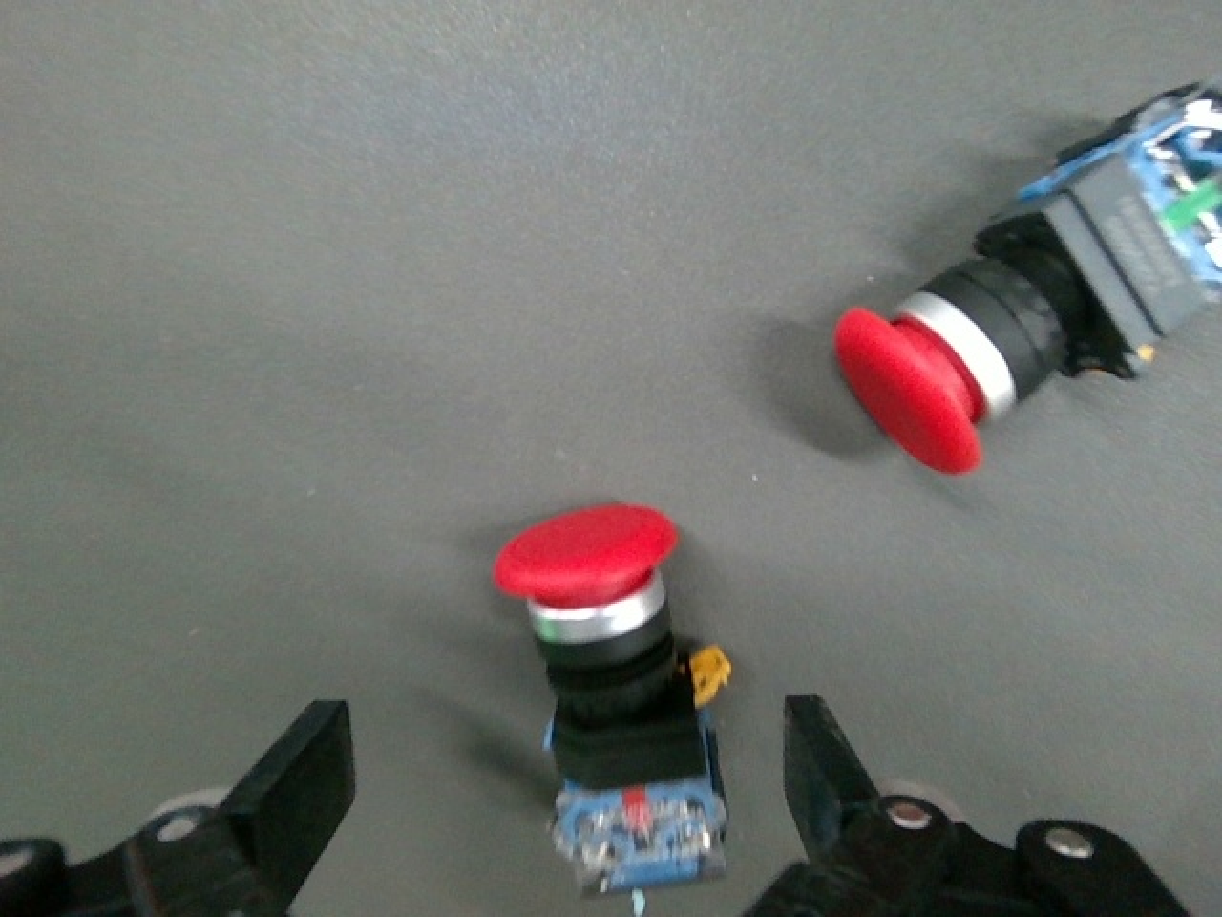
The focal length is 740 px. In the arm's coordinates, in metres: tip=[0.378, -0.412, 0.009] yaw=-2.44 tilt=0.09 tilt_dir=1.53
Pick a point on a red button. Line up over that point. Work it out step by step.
Red button: at (587, 556)
Spot straight below the gripper: (570, 746)
Error right in the image: about 0.006 m
Error up in the image: about 0.047 m
Image right, in the arm's axes = (cos(yaw), sin(yaw)) = (cos(-2.44), sin(-2.44)) = (-0.764, -0.645)
Image up, in the arm's axes = (-sin(yaw), cos(yaw)) = (0.645, -0.764)
Move = error right * image right + error up * image up = 0.006 * (-0.764, -0.645) + 0.047 * (0.645, -0.764) = (0.026, -0.040) m
New position = tip + move = (0.378, -0.412) + (0.026, -0.040) = (0.404, -0.452) m
Distance to move = sqrt(0.026^2 + (-0.040)^2) = 0.048 m
Lined up already (within 0.02 m)? 0.048 >= 0.02, so no
